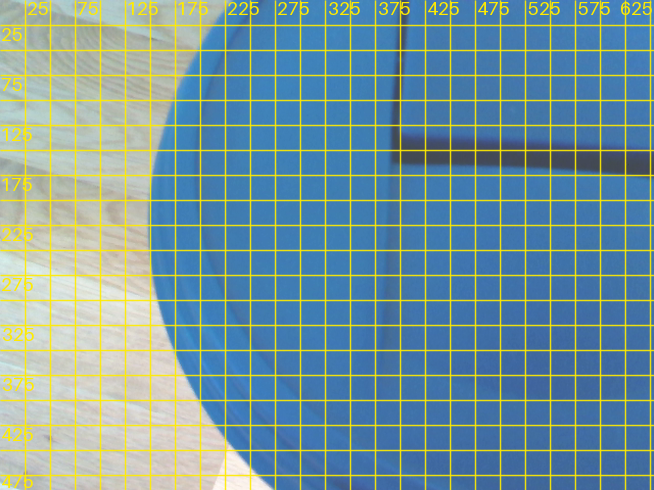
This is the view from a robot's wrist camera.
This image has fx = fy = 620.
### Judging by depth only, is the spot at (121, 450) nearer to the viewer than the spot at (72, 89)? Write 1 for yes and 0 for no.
1

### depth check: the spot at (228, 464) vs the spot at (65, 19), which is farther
the spot at (65, 19)

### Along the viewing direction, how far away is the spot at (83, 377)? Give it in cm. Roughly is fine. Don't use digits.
thirty centimetres

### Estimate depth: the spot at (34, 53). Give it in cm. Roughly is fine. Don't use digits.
thirty-seven centimetres

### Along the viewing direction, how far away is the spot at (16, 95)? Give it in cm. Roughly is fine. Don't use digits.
thirty-six centimetres

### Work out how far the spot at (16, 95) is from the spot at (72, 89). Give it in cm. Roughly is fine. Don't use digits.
three centimetres

